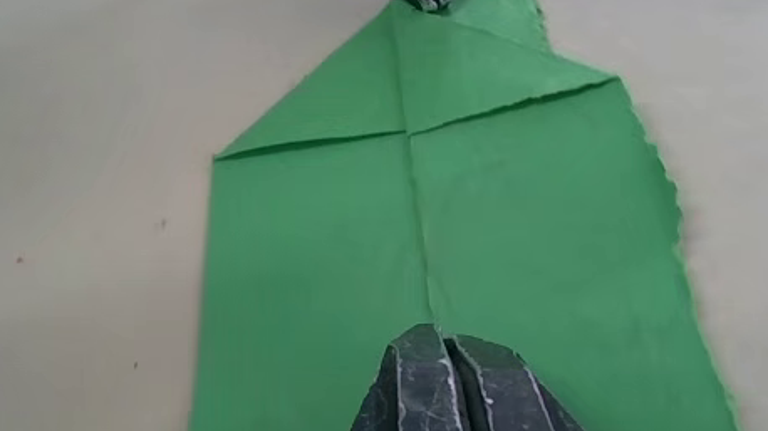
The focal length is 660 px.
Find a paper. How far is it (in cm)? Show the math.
Location: (535, 259)
Edges: (208, 237), (676, 194)
Span in pixels = √((676 - 208)² + (237 - 194)²) = 470 px
Real span ≈ 8.1 cm
Depth = focal length · real span / span in pixels = 660 · 8.1 / 470 = 11.4 cm
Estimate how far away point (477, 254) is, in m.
0.109
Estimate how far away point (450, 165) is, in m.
0.118
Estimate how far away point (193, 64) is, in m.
0.140
